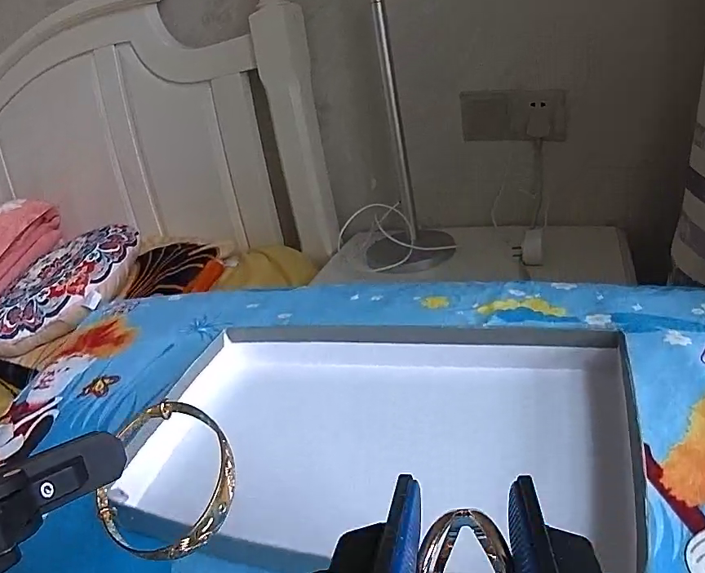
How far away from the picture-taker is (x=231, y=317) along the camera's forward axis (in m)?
0.448

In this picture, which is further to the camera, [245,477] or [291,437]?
[291,437]

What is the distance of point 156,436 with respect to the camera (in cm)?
30.6

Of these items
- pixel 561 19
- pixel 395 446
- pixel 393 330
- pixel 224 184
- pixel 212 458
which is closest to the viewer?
pixel 395 446

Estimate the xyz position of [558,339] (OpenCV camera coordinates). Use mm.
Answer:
(126, 31, 289)

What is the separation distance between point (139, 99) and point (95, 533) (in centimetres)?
95.2

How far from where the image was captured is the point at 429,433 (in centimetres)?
27.7

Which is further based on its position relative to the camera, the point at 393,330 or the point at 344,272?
the point at 344,272

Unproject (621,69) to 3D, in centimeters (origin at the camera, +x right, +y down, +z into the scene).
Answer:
(40.6, -37.1, 67.9)

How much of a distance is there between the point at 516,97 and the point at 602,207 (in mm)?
243

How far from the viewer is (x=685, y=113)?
0.663 metres

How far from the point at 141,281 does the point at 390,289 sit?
653 mm

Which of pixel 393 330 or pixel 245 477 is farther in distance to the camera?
pixel 393 330

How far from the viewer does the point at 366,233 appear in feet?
3.198

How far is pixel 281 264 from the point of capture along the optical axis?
915 mm

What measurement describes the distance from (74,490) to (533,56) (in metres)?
0.825

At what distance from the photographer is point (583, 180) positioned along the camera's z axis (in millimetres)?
788

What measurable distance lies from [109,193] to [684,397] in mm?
1233

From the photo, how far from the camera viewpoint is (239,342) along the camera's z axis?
384 mm

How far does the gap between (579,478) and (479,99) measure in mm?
717

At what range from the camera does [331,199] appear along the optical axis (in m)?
0.955

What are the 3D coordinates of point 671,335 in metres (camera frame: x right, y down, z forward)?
(0.220, 0.028, 0.299)

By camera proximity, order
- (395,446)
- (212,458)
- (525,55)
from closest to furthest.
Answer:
(395,446) < (212,458) < (525,55)
